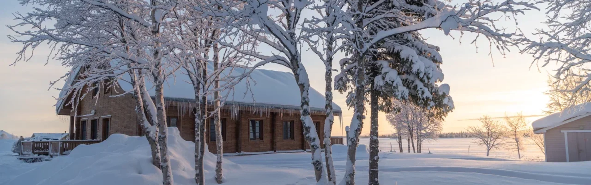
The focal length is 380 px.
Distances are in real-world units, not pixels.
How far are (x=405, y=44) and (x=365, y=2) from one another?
6.78 ft

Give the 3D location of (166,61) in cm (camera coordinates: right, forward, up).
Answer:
(-304, 883, 72)

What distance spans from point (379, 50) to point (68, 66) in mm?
8754

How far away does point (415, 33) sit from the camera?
11.6m

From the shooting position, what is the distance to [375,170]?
9523 millimetres

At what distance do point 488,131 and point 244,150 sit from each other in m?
30.5

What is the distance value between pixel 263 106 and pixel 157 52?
506 inches

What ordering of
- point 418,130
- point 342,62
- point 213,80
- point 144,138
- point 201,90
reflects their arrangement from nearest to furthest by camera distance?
point 213,80 → point 342,62 → point 144,138 → point 201,90 → point 418,130

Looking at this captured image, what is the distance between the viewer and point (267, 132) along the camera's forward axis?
23531 mm

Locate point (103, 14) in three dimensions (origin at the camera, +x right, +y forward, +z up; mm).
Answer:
(-4655, 9117, 1881)

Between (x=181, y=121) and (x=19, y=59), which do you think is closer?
(x=19, y=59)

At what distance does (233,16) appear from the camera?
251 inches

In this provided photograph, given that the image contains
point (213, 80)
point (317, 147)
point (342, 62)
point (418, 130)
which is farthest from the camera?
point (418, 130)

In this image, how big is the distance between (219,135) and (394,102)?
623 centimetres

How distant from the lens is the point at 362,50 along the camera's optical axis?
8.28 meters

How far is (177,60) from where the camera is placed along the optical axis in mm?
8750

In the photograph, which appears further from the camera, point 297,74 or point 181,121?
point 181,121

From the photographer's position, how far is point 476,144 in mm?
73938

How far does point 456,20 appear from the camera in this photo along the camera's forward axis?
6652 millimetres

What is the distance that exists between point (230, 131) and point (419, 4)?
14107 millimetres

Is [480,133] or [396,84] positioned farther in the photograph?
[480,133]

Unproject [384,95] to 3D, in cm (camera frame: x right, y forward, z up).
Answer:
(267, 1124, -8)

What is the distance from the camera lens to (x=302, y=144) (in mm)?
25375
